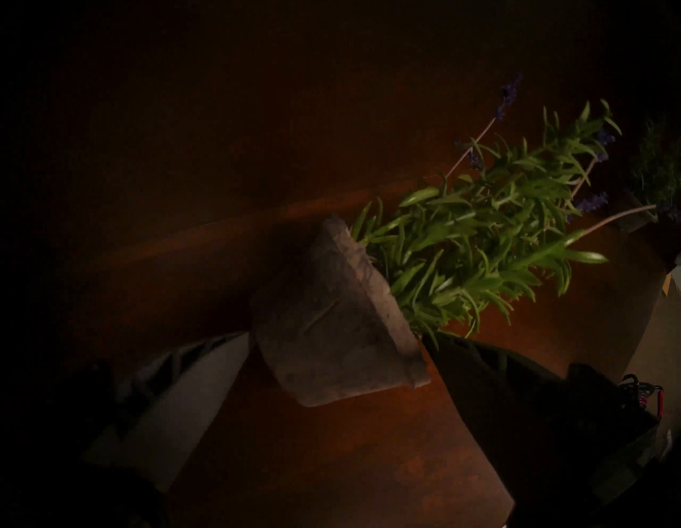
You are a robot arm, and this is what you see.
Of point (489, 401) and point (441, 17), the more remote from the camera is point (441, 17).
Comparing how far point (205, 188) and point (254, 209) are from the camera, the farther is point (254, 209).
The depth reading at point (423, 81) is 7.5 inches.
